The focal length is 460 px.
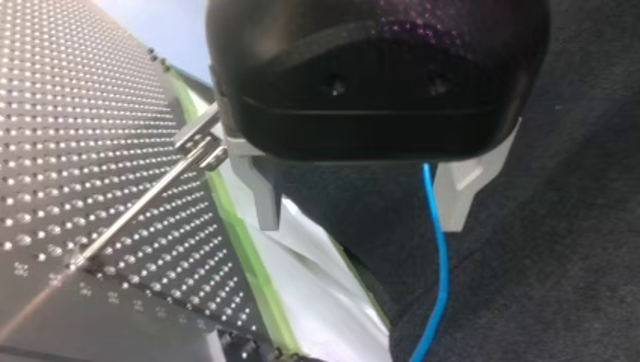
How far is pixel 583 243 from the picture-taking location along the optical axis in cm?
65.7

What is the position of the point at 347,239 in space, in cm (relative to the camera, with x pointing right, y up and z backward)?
(5.1, -9.9, -103.0)

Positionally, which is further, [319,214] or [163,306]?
[319,214]

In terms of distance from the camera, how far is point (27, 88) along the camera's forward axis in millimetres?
405

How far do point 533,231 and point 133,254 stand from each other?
0.588 metres

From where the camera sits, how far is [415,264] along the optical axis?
3.119 feet

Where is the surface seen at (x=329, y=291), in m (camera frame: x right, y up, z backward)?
(0.007, -0.155, -0.735)

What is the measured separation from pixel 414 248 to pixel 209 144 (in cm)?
74.7

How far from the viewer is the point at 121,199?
1.308 feet

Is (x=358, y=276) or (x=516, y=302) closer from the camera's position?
(x=516, y=302)

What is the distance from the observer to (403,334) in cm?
77.7

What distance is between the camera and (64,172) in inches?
14.19

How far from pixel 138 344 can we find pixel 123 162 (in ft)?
0.715

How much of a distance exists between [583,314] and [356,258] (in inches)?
19.92

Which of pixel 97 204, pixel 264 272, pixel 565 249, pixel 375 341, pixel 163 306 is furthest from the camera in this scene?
pixel 375 341

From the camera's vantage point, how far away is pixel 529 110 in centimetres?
87.2

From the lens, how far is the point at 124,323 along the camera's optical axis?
0.967 ft
